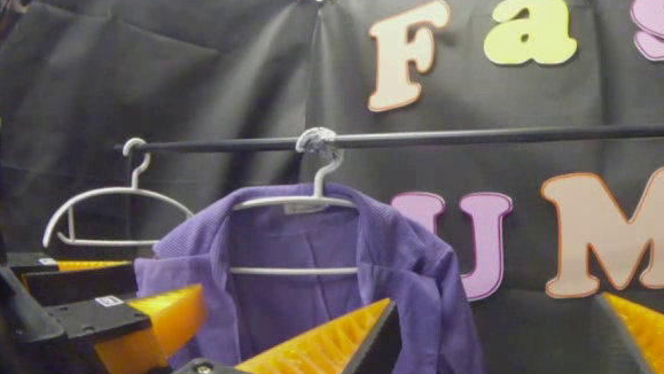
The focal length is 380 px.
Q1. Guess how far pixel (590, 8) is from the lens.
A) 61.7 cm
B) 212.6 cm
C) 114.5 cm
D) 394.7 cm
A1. A) 61.7 cm

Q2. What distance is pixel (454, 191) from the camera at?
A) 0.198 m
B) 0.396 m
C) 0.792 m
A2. C) 0.792 m

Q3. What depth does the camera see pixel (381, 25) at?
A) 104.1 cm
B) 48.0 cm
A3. A) 104.1 cm

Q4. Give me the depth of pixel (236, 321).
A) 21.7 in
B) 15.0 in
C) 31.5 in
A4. B) 15.0 in

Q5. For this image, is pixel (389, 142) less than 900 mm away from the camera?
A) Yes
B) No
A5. A) Yes

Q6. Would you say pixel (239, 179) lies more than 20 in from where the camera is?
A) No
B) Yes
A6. B) Yes

